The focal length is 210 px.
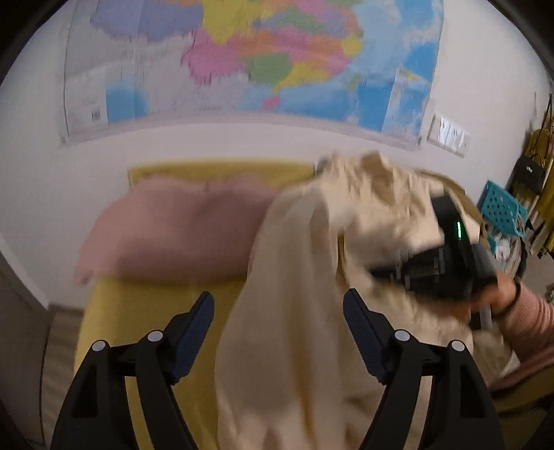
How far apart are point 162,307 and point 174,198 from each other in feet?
0.544

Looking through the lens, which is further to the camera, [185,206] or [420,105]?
[420,105]

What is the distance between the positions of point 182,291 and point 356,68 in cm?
50.5

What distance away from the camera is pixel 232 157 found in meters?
0.425

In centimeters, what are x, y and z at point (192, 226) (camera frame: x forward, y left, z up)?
(26.1, 11.1, 1.1)

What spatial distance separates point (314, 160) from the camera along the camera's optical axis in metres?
0.460

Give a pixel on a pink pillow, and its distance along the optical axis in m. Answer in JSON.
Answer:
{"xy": [173, 228], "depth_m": 0.258}

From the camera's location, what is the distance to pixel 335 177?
0.419 meters

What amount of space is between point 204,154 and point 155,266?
0.916ft

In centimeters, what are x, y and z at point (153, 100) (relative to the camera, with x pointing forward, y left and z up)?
(30.1, 24.3, 26.4)

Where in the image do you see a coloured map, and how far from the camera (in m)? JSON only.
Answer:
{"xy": [249, 59], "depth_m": 0.290}

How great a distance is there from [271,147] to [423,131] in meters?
0.419

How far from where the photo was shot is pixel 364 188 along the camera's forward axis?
40.9cm

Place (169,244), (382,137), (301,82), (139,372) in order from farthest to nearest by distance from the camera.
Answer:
(382,137)
(301,82)
(169,244)
(139,372)

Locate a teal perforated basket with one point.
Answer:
(502,204)

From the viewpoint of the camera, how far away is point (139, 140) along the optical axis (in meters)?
0.346

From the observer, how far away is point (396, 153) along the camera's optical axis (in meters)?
0.468

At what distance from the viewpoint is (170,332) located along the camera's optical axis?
7.1 centimetres

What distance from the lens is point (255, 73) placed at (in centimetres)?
31.2

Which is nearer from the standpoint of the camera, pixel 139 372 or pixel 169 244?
pixel 139 372

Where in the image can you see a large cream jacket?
(305,270)
